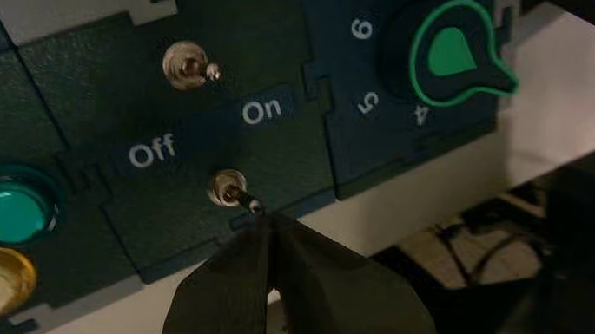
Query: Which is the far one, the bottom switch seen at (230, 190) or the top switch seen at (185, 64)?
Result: The bottom switch
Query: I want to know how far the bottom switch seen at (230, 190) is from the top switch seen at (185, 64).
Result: 2.2 in
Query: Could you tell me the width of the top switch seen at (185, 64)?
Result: 0.7 in
